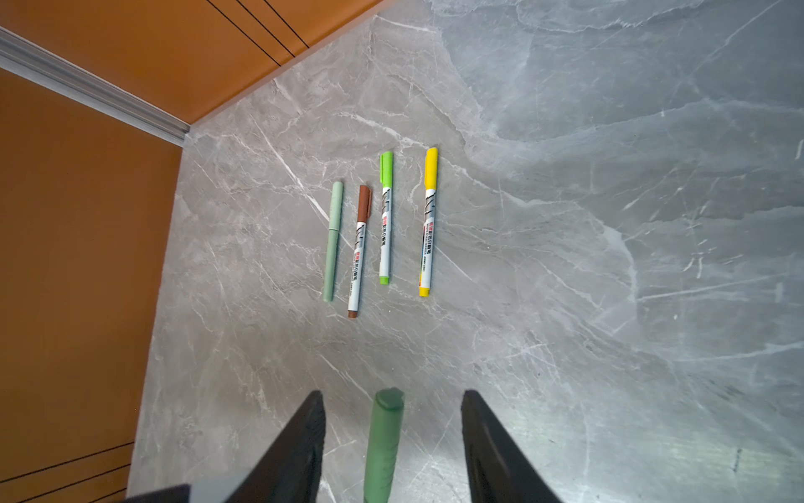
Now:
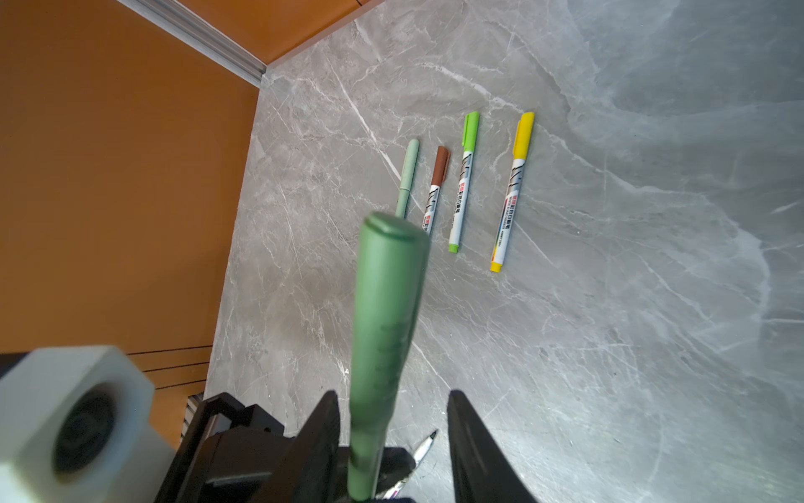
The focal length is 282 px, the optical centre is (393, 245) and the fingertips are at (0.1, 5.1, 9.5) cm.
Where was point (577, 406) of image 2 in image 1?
[514, 415]
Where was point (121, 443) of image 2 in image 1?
out of view
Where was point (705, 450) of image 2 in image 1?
[621, 430]
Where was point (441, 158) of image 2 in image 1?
[363, 196]
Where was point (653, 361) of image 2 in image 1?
[566, 355]
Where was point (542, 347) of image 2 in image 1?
[475, 363]
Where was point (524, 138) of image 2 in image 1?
[432, 171]
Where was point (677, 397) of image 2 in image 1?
[591, 384]
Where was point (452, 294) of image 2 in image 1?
[388, 326]
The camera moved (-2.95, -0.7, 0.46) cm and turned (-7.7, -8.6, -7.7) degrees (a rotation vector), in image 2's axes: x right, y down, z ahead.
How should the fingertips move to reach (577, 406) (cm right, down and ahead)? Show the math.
Match in image 1: (514, 415)
Lens distortion: small
With the camera's turn undone = (514, 415) rotated by (7.7, 8.6, 7.7) degrees = (534, 394)
Disparity in x = 534 - 577 = -43 px
Pixels from centre = 534 - 393 = 141 px
Depth = (focal length * move right - pixels from centre * move ahead) / disparity = (282 * (-2.95) - 141 * 0.46) / (-43) = (-831.9 - 64.86) / (-43) = -896.76 / (-43) = 20.9 cm
Right of the camera ≈ 13.7 cm
Down from the camera ≈ 11.1 cm
Offset = (right, down, depth) - fingertips = (13.7, 11.1, 20.9) - (0.1, 5.1, 9.5) = (13.6, 6.0, 11.4) cm
Would closing now pinch that exact spot? no
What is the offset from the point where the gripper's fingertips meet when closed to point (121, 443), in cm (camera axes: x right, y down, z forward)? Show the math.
Match in image 1: out of view, so can't triangulate
Depth by eye ≈ 9.7 cm
Right of the camera ≈ -9.3 cm
Down from the camera ≈ 6.4 cm
Offset = (right, down, depth) - fingertips = (-9.3, 6.4, 9.7) - (0.1, 5.1, 9.5) = (-9.4, 1.3, 0.2) cm
Would closing now pinch that exact spot? no
